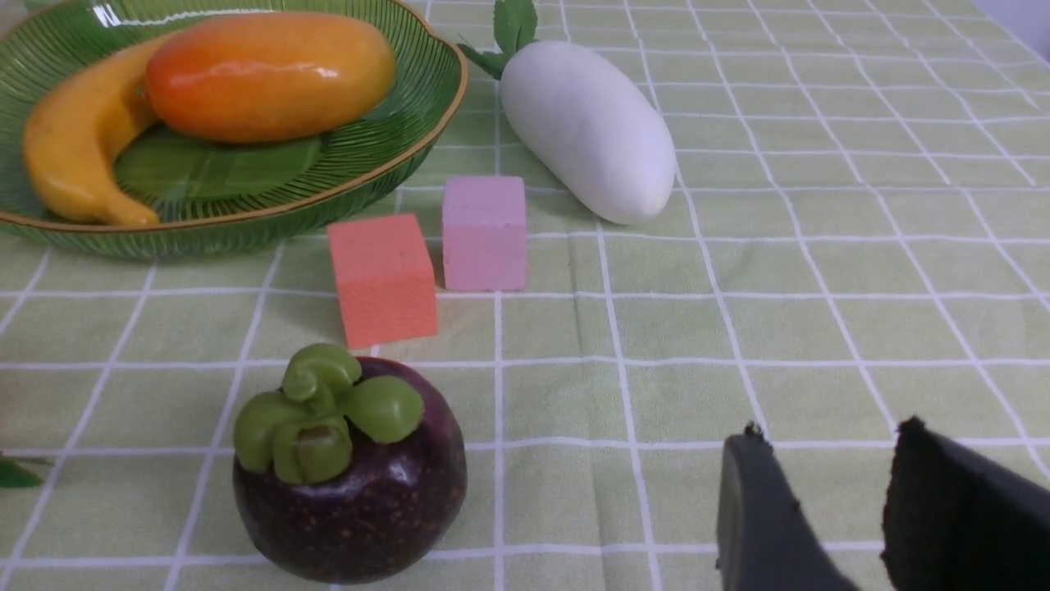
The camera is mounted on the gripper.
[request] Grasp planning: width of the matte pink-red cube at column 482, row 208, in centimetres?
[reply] 3.4
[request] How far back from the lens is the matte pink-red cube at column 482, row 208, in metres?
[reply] 0.298
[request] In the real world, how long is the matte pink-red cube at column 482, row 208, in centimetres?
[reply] 4.8
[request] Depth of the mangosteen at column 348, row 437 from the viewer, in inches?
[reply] 7.5
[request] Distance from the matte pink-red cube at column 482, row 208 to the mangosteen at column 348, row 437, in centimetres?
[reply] 13.3
